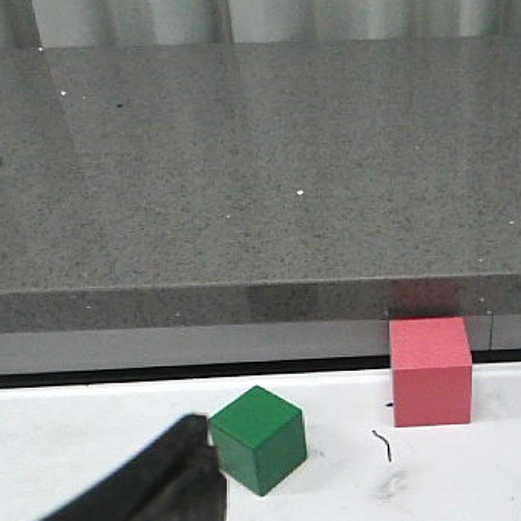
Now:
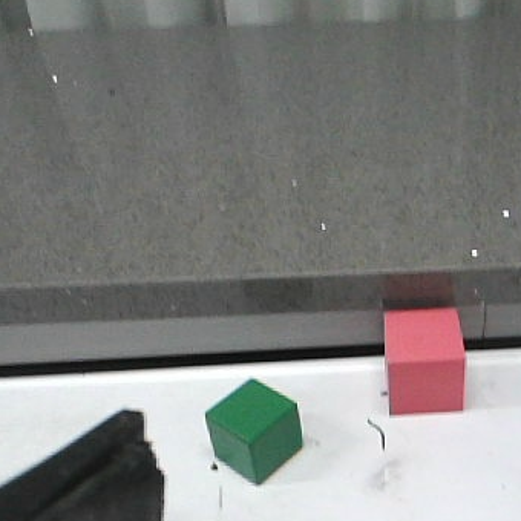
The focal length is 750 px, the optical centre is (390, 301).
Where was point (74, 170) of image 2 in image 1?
[80, 181]
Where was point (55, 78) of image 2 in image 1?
[64, 93]
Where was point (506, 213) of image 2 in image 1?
[511, 222]
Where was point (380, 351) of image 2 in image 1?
[386, 361]
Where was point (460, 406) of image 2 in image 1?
[467, 417]
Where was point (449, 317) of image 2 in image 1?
[455, 326]
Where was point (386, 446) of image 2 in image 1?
[392, 457]
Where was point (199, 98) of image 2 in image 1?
[206, 112]
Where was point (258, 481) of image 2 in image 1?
[261, 492]
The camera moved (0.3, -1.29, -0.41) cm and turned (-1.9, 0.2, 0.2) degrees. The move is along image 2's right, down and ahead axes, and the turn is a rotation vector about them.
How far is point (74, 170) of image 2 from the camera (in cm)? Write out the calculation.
Same point in image 1: (80, 181)
Lens distortion: small
Without the rotation = (80, 181) rotated by (1.9, -0.2, -0.2) degrees = (75, 156)
Shift in y = 156 - 170 = -14 px
Pixels from centre = 156 - 301 = -145 px
Depth = (focal length * move down - pixels from centre * move ahead) / shift = (750 * (-1.29) - (-145) * (-0.41)) / (-14) = (-967.5 - 59.45) / (-14) = -1026.95 / (-14) = 73.4 cm
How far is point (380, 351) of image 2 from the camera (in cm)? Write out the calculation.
Same point in image 1: (386, 361)
Lens distortion: small
Without the rotation = (386, 361) rotated by (1.9, -0.2, -0.2) degrees = (384, 336)
Shift in y = 336 - 351 = -15 px
Pixels from centre = 336 - 301 = 35 px
Depth = (focal length * move down - pixels from centre * move ahead) / shift = (750 * (-1.29) - 35 * (-0.41)) / (-15) = (-967.5 - (-14.35)) / (-15) = -953.15 / (-15) = 63.5 cm
